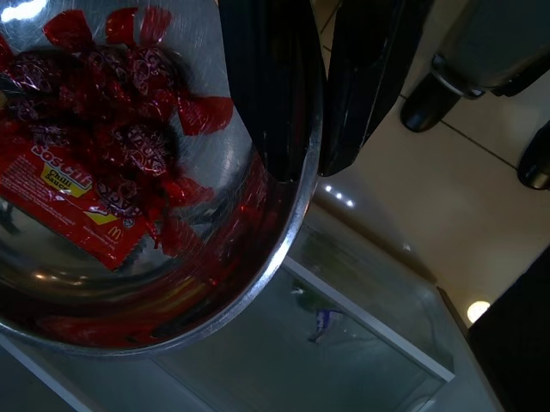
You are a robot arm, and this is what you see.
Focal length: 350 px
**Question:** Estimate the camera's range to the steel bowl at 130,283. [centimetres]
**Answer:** Roughly 15.7 cm

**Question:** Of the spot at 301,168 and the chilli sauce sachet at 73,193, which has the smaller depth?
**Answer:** The spot at 301,168

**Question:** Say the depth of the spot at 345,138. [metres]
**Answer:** Roughly 0.079 m

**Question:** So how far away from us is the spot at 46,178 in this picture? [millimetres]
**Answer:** Roughly 148 mm

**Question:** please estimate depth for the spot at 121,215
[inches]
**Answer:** Roughly 5.9 in

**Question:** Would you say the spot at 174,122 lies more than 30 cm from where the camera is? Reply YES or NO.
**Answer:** NO

